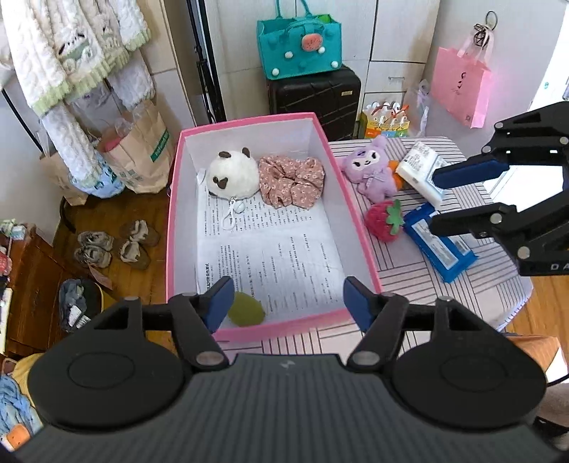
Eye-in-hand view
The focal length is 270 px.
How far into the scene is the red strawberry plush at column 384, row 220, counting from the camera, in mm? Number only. 359
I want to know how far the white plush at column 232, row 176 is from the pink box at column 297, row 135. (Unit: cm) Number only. 12.0
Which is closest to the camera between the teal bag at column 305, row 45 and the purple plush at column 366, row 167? purple plush
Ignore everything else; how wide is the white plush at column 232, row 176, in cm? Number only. 7.8
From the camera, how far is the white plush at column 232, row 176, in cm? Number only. 37.1
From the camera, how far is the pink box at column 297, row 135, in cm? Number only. 40.0
